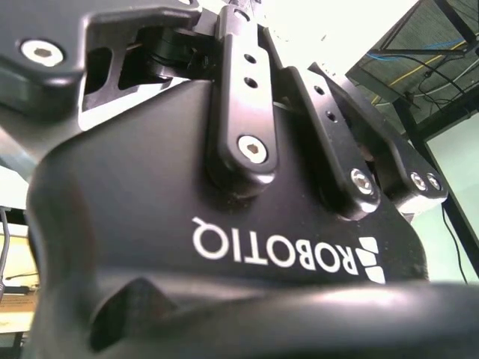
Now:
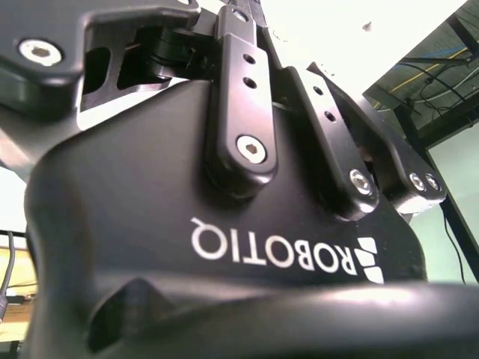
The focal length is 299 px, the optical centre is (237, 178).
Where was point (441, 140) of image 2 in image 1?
[440, 132]
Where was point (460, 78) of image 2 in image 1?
[459, 71]
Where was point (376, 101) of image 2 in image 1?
[375, 94]
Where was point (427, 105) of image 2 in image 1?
[426, 99]
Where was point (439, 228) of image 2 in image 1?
[438, 220]
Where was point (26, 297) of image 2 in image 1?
[31, 287]
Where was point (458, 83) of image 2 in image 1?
[457, 76]
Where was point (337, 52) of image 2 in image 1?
[332, 19]
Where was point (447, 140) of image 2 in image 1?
[445, 132]
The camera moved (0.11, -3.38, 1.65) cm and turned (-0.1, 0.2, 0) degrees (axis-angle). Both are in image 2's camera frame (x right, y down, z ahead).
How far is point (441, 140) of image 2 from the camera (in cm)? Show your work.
In image 1: (440, 132)
Lens distortion: small
With the camera's turn undone = (440, 132) rotated by (0.1, -0.2, 0) degrees = (439, 132)
Shift in y = 132 - 140 = -8 px, too small to triangulate
Depth ≈ 109.1 cm
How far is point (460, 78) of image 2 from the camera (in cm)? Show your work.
In image 1: (459, 71)
Lens distortion: small
With the camera's turn undone = (459, 71) rotated by (0.1, -0.2, 0) degrees = (458, 71)
Shift in y = 71 - 78 = -7 px, too small to triangulate
Depth ≈ 117.0 cm
